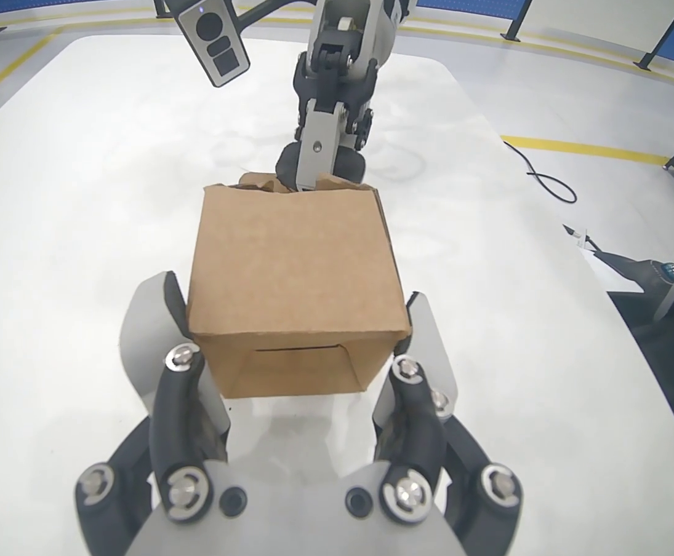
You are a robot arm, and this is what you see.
How much further away from here is the point at (564, 45) than the point at (268, 392)? [cm]
Answer: 265.3 cm
How much further away from here is the point at (598, 254) than the point at (177, 475)? [cm]
Answer: 63.4 cm
How much further away from here is the point at (280, 107) than the point at (426, 421)? [cm]
Answer: 27.1 cm
Depth of the point at (194, 270) from the viewer? [cm]
Answer: 10.5 cm
Give me the direct distance from the point at (598, 254) to the point at (564, 45). [cm]
Answer: 332.0 cm
What's the spatial distance between the point at (426, 421) and the point at (268, 392)? [cm]
Answer: 9.0 cm
